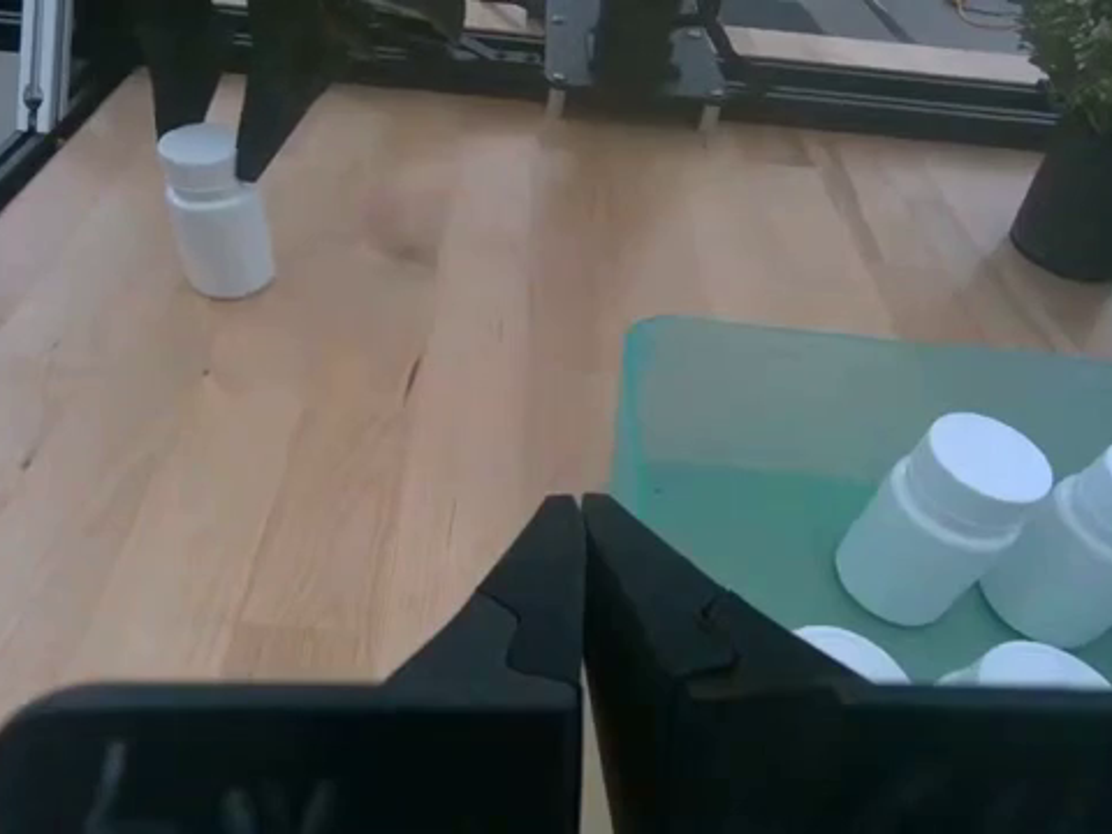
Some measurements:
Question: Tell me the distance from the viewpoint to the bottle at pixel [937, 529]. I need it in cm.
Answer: 23.1 centimetres

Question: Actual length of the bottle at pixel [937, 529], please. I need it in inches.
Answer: 3.0 inches

